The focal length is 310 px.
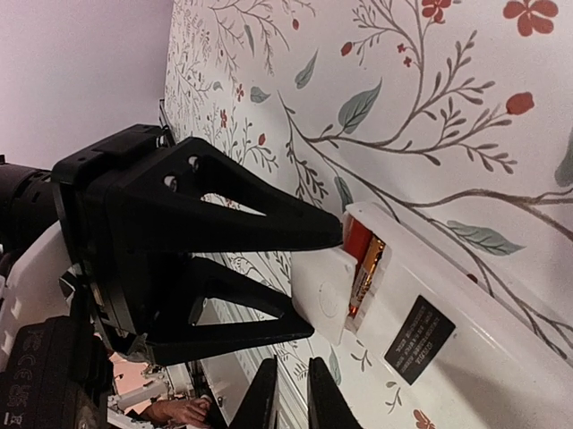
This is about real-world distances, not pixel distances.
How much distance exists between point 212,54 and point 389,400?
1.077 ft

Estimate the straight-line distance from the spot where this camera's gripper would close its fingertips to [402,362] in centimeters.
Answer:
4.4

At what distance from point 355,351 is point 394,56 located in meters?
0.148

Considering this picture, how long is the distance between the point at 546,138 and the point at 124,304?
0.500ft

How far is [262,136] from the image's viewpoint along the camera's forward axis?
0.209 m

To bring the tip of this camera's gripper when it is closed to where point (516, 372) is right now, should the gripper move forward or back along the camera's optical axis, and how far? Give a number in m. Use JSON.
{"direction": "back", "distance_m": 0.031}

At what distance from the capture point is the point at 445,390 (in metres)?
0.084

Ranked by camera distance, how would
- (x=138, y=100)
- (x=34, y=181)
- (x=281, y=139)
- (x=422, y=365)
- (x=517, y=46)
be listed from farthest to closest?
(x=138, y=100) > (x=281, y=139) > (x=34, y=181) > (x=422, y=365) > (x=517, y=46)

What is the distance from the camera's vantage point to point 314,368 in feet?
0.274

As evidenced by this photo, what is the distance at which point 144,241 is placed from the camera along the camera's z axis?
9.1cm

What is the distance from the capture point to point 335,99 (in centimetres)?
14.0

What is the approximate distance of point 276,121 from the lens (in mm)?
191

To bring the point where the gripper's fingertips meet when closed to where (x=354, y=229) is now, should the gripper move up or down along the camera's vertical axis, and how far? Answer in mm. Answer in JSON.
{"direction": "up", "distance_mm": 46}

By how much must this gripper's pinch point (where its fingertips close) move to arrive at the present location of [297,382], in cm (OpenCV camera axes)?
(0.7, 8.8, 13.3)

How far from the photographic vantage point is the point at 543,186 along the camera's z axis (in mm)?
66

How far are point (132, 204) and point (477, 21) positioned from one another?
0.124 metres

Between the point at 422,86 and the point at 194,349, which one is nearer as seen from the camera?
the point at 422,86

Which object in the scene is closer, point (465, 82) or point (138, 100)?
point (465, 82)

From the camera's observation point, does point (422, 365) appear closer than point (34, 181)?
Yes

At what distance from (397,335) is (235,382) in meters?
0.394

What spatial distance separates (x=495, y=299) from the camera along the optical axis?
8.4cm

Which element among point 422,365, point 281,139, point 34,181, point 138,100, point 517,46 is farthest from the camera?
point 138,100

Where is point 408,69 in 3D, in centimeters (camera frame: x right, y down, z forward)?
(4.5, -5.4, 10.1)

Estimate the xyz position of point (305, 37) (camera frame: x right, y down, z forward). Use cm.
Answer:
(1.0, -9.6, 14.9)

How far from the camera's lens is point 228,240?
3.84 inches

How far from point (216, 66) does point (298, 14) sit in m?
0.151

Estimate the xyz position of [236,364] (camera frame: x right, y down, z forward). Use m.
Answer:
(-0.070, 0.205, 0.376)
